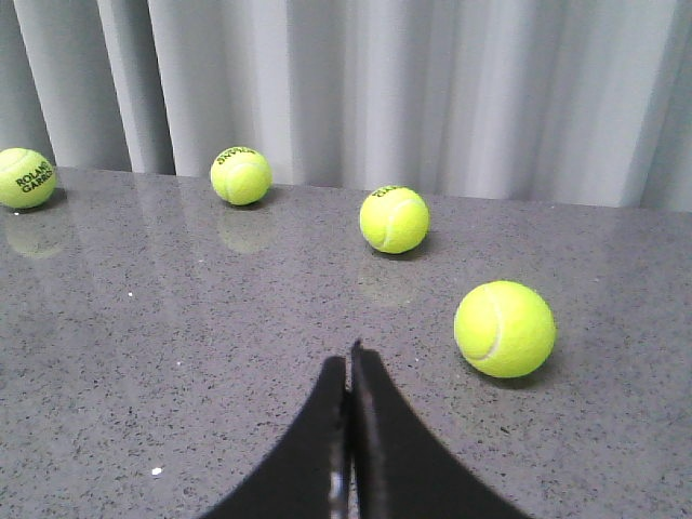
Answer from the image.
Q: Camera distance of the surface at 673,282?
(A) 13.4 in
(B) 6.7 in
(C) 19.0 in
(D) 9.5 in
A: (C) 19.0 in
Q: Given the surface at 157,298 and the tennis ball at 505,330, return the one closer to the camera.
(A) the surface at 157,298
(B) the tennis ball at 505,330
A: (B) the tennis ball at 505,330
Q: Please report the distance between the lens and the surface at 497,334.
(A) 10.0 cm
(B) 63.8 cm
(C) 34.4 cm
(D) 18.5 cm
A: (C) 34.4 cm
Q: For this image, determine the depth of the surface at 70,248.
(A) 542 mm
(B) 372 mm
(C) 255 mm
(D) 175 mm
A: (A) 542 mm
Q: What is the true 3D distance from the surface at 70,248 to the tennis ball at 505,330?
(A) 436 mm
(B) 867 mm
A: (A) 436 mm
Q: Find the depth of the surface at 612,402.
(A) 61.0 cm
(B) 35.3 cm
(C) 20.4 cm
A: (B) 35.3 cm
